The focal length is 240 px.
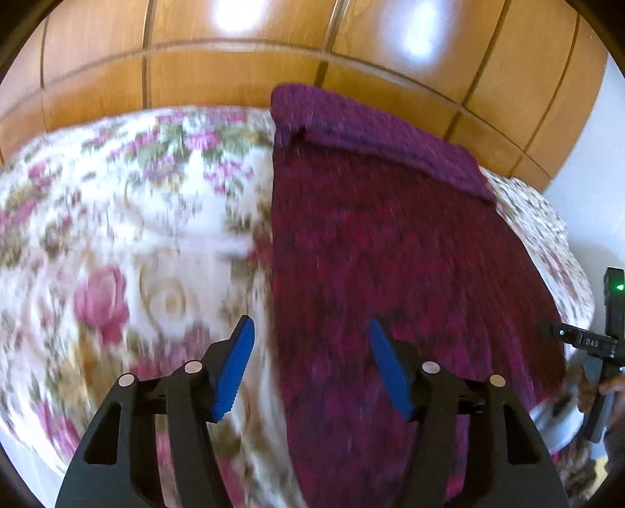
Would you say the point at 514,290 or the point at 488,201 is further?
the point at 488,201

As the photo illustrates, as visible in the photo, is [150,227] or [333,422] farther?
[150,227]

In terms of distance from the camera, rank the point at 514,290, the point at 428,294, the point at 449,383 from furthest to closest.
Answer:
the point at 514,290 > the point at 428,294 > the point at 449,383

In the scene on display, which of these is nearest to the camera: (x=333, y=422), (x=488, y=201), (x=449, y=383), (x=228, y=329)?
(x=449, y=383)

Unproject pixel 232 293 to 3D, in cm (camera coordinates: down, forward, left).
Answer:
(2.6, 17.3, 6.0)

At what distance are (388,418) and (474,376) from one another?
0.298 feet

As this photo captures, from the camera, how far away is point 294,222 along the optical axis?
0.207 meters

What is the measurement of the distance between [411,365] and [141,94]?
0.650 metres

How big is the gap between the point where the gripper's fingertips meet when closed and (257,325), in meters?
0.051

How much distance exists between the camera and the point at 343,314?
0.161 m

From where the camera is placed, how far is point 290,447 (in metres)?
0.107

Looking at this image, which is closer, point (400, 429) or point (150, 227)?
point (400, 429)

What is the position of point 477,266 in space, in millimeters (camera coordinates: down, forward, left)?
(9, 230, -193)

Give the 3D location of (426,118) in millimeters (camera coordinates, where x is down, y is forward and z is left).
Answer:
(-367, 496, -302)

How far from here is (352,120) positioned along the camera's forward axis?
30.6 centimetres

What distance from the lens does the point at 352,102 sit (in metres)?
0.333

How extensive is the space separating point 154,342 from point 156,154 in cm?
26.3

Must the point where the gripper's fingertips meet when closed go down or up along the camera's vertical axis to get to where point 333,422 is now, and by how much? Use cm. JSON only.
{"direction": "down", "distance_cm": 6.0}

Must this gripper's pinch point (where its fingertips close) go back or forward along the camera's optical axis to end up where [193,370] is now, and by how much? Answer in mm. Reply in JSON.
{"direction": "back", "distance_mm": 62}

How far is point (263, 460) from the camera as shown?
0.103 metres

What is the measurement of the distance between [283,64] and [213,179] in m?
0.338

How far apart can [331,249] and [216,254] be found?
0.317ft

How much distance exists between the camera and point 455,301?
191 millimetres

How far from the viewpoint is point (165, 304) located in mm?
153

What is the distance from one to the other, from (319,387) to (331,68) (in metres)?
0.551

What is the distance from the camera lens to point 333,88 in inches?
17.01

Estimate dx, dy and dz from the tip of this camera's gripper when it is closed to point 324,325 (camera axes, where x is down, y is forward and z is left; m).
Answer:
(0.009, 0.022, -0.009)
